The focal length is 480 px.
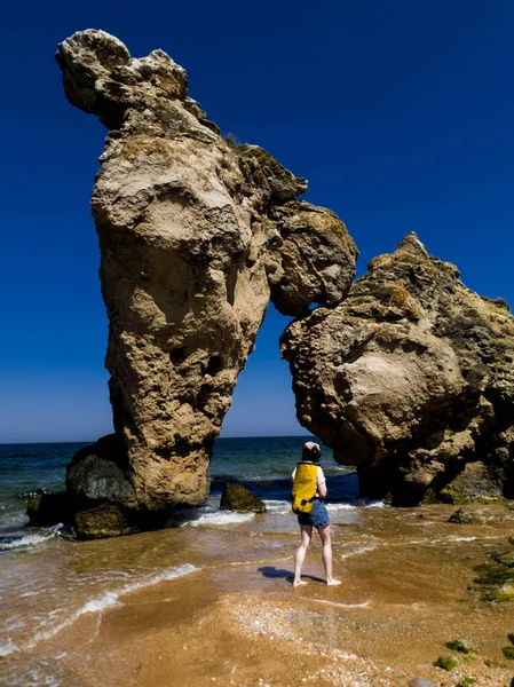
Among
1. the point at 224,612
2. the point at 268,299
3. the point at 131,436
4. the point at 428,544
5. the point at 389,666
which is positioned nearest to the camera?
the point at 389,666

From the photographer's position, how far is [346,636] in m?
5.06

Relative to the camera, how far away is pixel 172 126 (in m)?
12.2

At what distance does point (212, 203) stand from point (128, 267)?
2.46 metres

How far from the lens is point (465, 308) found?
696 inches

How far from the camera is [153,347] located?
37.8ft

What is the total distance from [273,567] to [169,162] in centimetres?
880

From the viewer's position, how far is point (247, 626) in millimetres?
5234

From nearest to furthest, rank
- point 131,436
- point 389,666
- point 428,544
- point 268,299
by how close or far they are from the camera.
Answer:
point 389,666 → point 428,544 → point 131,436 → point 268,299

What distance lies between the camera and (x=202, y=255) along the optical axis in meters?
11.3

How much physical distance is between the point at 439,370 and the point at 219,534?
8.57 meters

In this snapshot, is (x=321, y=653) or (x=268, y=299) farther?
(x=268, y=299)

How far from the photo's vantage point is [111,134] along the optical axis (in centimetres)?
1159

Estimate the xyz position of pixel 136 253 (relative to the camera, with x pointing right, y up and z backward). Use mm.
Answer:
(-2742, 2050, -11039)

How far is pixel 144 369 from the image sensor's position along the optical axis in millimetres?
11414

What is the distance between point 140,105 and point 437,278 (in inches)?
454

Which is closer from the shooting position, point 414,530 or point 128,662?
point 128,662

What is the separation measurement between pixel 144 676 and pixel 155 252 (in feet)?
27.5

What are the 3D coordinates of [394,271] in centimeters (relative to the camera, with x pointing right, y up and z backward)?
(491, 256, -1730)

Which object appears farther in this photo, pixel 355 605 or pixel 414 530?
pixel 414 530

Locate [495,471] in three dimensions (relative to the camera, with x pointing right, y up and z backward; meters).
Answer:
(7.98, -4.28, -16.22)

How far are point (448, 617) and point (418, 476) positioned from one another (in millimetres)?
10260

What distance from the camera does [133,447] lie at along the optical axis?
11.5 m
